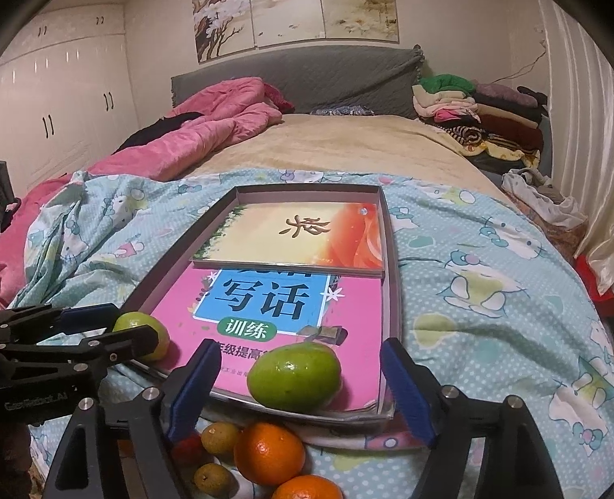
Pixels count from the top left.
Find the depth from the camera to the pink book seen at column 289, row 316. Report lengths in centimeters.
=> 19.6 cm
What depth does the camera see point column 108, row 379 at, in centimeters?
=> 13.2 cm
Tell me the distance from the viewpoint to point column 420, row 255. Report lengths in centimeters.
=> 24.5 cm
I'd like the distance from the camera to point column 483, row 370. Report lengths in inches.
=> 5.3 in
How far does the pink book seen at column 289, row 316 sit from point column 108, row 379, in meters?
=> 0.167 m
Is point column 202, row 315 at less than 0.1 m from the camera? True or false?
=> false
